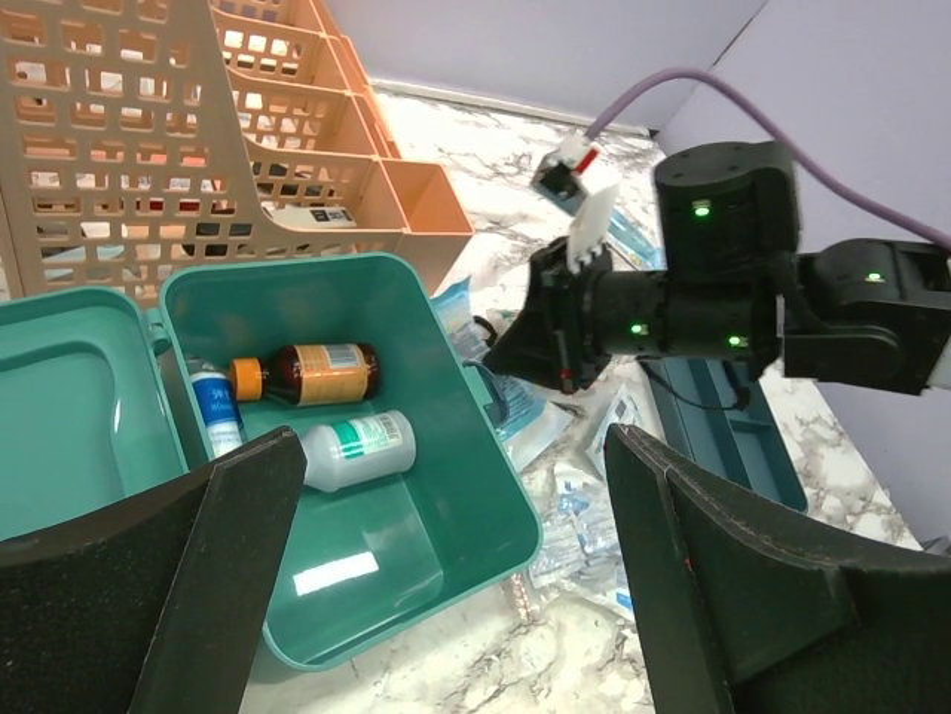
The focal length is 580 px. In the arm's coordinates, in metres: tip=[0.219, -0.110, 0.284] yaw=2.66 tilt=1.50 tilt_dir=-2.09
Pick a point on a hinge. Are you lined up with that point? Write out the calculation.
Hinge: pixel (153, 316)
Spot straight below the gripper: (266, 631)
Error right in the picture: about -0.098 m
Error up in the picture: about 0.114 m
Picture right, in the arm's axes = (cos(yaw), sin(yaw)) = (cos(2.66), sin(2.66)) = (-0.886, 0.463)
Picture up, in the arm's axes = (-sin(yaw), cos(yaw)) = (-0.463, -0.886)
Move = error right * picture right + error up * picture up = -0.098 * (-0.886, 0.463) + 0.114 * (-0.463, -0.886) = (0.034, -0.146) m
Target = tip + move = (0.219, -0.110) + (0.034, -0.146) = (0.253, -0.256) m
Length of the move = sqrt(0.034^2 + (-0.146)^2) = 0.150 m
Lined up (within 0.02 m)? 0.150 >= 0.02, so no
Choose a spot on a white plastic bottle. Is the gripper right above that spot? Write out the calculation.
White plastic bottle: pixel (351, 452)
Spot straight below the gripper: (266, 631)
Error right in the picture: about 0.027 m
Error up in the picture: about 0.103 m
Picture right, in the arm's axes = (cos(yaw), sin(yaw)) = (cos(2.66), sin(2.66)) = (-0.886, 0.463)
Picture up, in the arm's axes = (-sin(yaw), cos(yaw)) = (-0.463, -0.886)
Move = error right * picture right + error up * picture up = 0.027 * (-0.886, 0.463) + 0.103 * (-0.463, -0.886) = (-0.072, -0.079) m
Target = tip + move = (0.219, -0.110) + (-0.072, -0.079) = (0.147, -0.189) m
Length of the move = sqrt((-0.072)^2 + (-0.079)^2) = 0.107 m
Lined up (within 0.02 m)? 0.107 >= 0.02, so no
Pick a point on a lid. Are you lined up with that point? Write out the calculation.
Lid: pixel (86, 432)
Spot straight below the gripper: (266, 631)
Error right in the picture: about -0.113 m
Error up in the picture: about 0.064 m
Picture right, in the arm's axes = (cos(yaw), sin(yaw)) = (cos(2.66), sin(2.66)) = (-0.886, 0.463)
Picture up, in the arm's axes = (-sin(yaw), cos(yaw)) = (-0.463, -0.886)
Move = error right * picture right + error up * picture up = -0.113 * (-0.886, 0.463) + 0.064 * (-0.463, -0.886) = (0.070, -0.109) m
Target = tip + move = (0.219, -0.110) + (0.070, -0.109) = (0.289, -0.219) m
Length of the move = sqrt(0.070^2 + (-0.109)^2) = 0.130 m
Lined up (within 0.02 m)? 0.130 >= 0.02, so no
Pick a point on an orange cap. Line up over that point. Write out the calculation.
Orange cap: pixel (245, 378)
Spot straight below the gripper: (266, 631)
Error right in the picture: about -0.048 m
Error up in the picture: about 0.145 m
Picture right, in the arm's axes = (cos(yaw), sin(yaw)) = (cos(2.66), sin(2.66)) = (-0.886, 0.463)
Picture up, in the arm's axes = (-sin(yaw), cos(yaw)) = (-0.463, -0.886)
Move = error right * picture right + error up * picture up = -0.048 * (-0.886, 0.463) + 0.145 * (-0.463, -0.886) = (-0.025, -0.151) m
Target = tip + move = (0.219, -0.110) + (-0.025, -0.151) = (0.194, -0.261) m
Length of the move = sqrt((-0.025)^2 + (-0.151)^2) = 0.153 m
Lined up before moving (within 0.02 m)? 0.153 >= 0.02, so no
